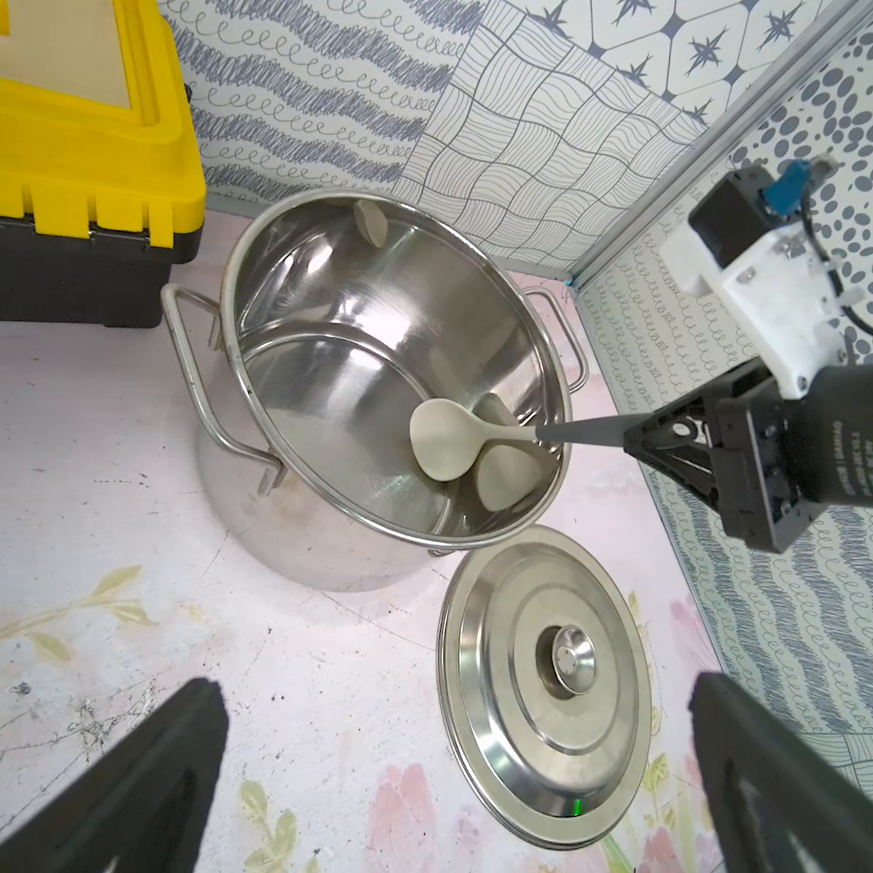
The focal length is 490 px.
Input: Horizontal alignment with the pot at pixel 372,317 requires moving which way, left or right?
Output: left
Input: Checking alignment with the lid at pixel 541,663: does the arm go left or right?
Output: right
Input: How far must the arm move sideways so the gripper is aligned with the spoon at pixel 449,432 in m? Number only. Count left as positive.
Output: 0.007
Input: Along the approach direction, how far must the gripper still advance to reach the pot in m? Number only.
Output: 0.424
Input: how far ahead along the gripper direction is the spoon at pixel 449,432
Use m. Number only.
Output: 0.382
